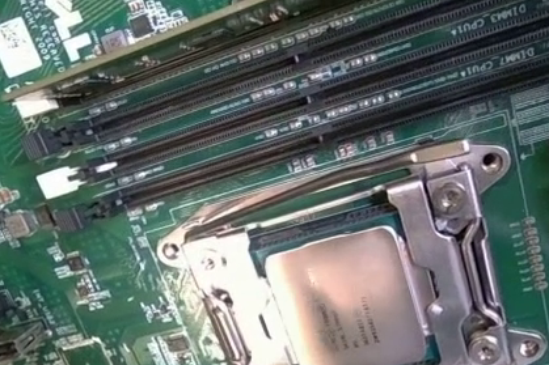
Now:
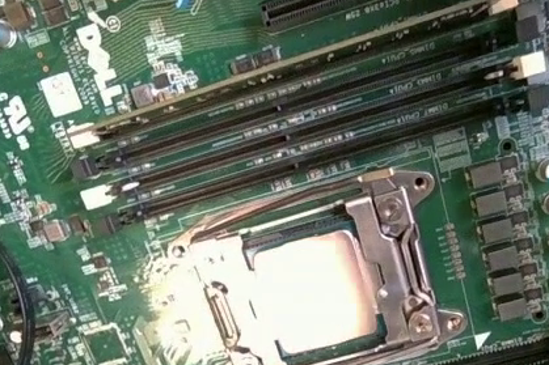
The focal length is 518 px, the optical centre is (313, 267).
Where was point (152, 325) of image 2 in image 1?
[142, 340]
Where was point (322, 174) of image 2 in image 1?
[356, 150]
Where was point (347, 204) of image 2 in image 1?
[390, 191]
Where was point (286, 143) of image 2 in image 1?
[307, 107]
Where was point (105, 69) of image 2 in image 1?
[68, 12]
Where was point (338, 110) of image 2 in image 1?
[379, 61]
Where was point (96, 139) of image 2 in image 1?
[52, 104]
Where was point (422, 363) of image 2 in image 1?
out of view
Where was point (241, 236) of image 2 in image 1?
[249, 232]
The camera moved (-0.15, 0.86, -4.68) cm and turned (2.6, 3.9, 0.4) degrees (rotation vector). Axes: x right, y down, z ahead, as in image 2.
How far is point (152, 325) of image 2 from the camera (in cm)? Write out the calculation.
Match in image 1: (142, 340)
Lens distortion: small
With the camera's turn undone = (142, 340) rotated by (-2.6, -3.9, -0.4) degrees = (101, 368)
Shift in x = 101 - 152 = -51 px
Pixels from centre = 101 - 313 = -212 px
Depth = (focal length * move right - pixels from centre * move ahead) / shift = (518 * (-0.15) - (-212) * (-4.68)) / (-51) = (-77.7 - 992.16) / (-51) = -1069.86 / (-51) = 21.0 cm
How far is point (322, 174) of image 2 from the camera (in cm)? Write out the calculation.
Match in image 1: (356, 150)
Lens distortion: small
With the camera's turn undone = (356, 150) rotated by (-2.6, -3.9, -0.4) degrees = (320, 175)
Shift in x = 320 - 322 = -2 px, too small to triangulate
Estimated depth ~ 18.5 cm
